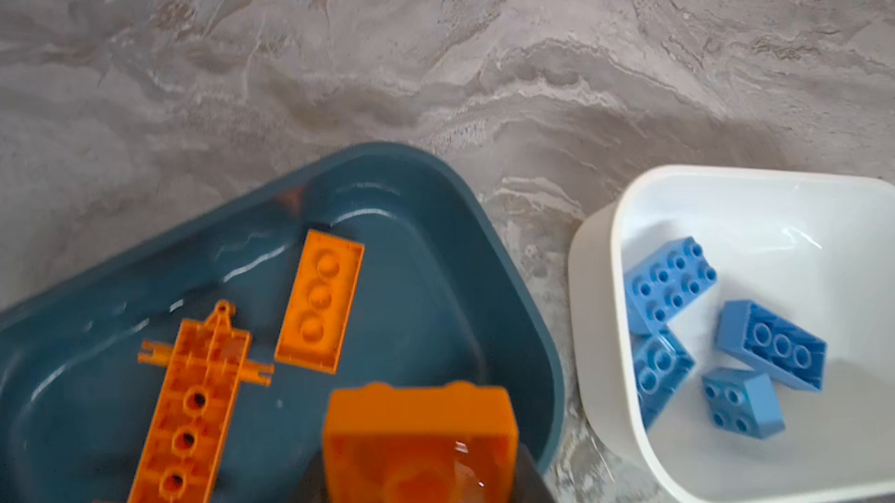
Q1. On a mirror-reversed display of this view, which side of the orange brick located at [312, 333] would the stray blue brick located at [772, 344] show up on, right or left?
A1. left

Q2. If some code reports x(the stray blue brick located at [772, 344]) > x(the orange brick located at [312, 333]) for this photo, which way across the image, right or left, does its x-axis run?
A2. right

